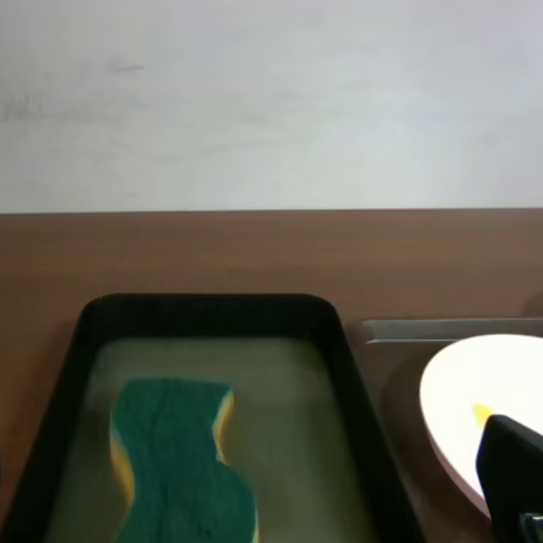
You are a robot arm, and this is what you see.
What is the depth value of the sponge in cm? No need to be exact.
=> Its depth is about 24 centimetres.
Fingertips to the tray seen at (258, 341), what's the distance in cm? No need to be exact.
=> The fingertips are 30 centimetres from the tray seen at (258, 341).
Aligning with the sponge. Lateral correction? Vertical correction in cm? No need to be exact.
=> Just 3 centimetres left and 13 centimetres down.
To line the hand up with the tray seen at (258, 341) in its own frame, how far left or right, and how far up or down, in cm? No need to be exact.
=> Aligning the claw with the tray seen at (258, 341) in gripper coordinates takes 1 centimetre right and 15 centimetres down.
